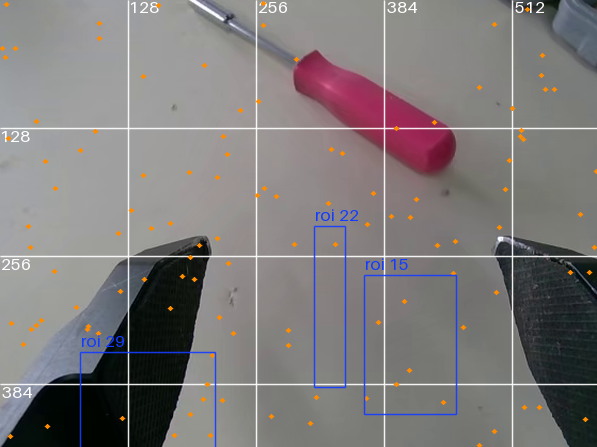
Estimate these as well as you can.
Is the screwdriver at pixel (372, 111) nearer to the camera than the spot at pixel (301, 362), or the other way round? spot at pixel (301, 362)
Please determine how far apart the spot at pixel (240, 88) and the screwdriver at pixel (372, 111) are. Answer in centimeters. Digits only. 7.0
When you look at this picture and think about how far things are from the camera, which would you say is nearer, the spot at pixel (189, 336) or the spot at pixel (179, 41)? spot at pixel (189, 336)
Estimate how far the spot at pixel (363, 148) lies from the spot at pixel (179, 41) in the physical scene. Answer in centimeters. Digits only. 12.1
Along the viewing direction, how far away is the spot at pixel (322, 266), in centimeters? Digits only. 16.9
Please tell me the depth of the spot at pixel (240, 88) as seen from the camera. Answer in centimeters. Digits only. 21.5
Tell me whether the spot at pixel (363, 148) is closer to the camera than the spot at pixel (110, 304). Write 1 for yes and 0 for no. 0
